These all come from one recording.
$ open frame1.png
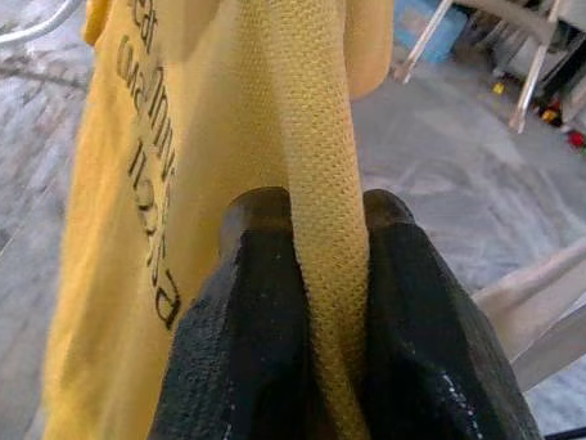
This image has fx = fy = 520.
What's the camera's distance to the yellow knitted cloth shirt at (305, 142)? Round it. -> 7 centimetres
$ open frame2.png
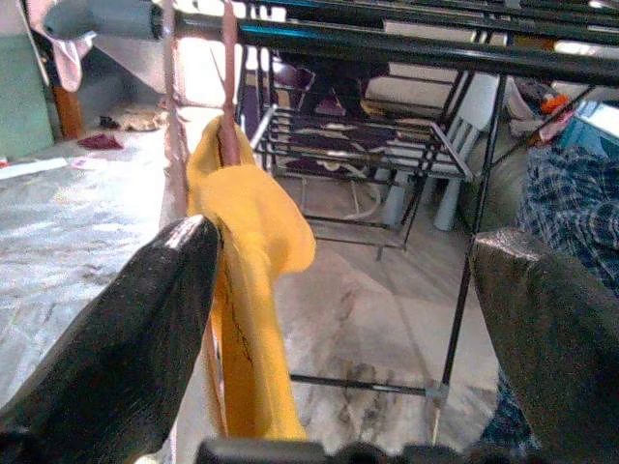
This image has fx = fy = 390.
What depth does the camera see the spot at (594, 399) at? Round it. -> 6 centimetres
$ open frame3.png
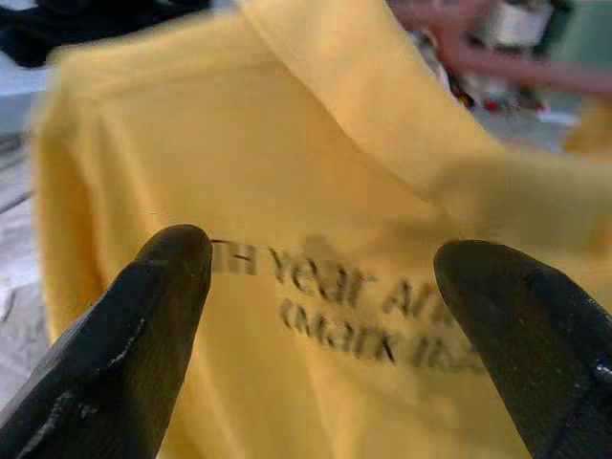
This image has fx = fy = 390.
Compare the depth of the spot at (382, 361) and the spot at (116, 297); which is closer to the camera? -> the spot at (116, 297)
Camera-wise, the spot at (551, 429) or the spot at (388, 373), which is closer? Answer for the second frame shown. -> the spot at (551, 429)
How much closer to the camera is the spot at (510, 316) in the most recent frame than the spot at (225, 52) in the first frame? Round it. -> 2 centimetres
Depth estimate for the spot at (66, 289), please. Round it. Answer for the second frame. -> 111 centimetres
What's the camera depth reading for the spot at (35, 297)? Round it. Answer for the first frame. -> 84 centimetres
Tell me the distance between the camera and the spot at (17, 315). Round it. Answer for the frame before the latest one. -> 101 centimetres
